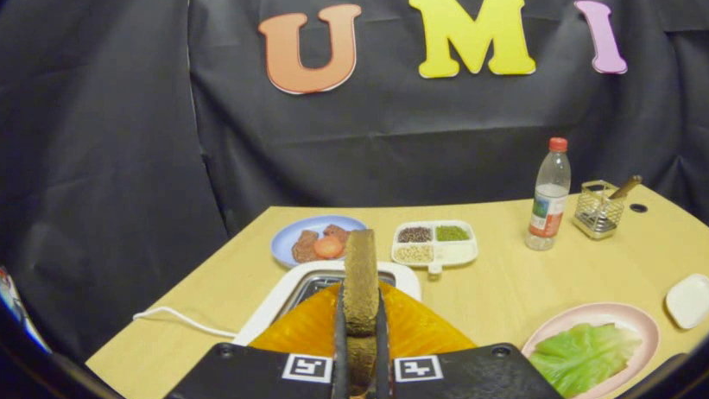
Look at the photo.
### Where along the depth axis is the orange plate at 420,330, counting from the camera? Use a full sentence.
The orange plate at 420,330 is at a depth of 3.8 inches.

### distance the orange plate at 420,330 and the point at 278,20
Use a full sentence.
A straight line from the orange plate at 420,330 to the point at 278,20 would be 36.1 inches long.

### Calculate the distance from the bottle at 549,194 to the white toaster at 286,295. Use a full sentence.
From the bottle at 549,194 to the white toaster at 286,295 it is 16.9 inches.

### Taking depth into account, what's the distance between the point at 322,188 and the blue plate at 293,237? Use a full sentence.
In the real scene, the point at 322,188 and the blue plate at 293,237 are separated by 11.7 inches, point to point.

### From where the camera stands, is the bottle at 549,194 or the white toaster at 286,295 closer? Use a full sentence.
When the bottle at 549,194 and the white toaster at 286,295 are compared by distance to the camera, the closer is the white toaster.

